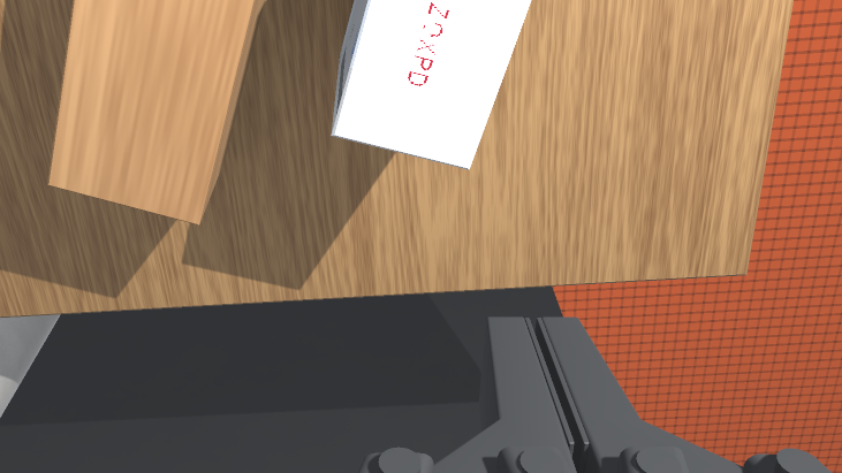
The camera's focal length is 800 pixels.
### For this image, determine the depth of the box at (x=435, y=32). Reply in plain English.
I'd estimate 21.5 centimeters.

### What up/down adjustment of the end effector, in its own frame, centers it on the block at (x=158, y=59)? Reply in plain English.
It's 0.7 centimeters up.

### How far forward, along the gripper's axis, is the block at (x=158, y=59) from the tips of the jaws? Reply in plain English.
14.2 centimeters in the pointing direction.

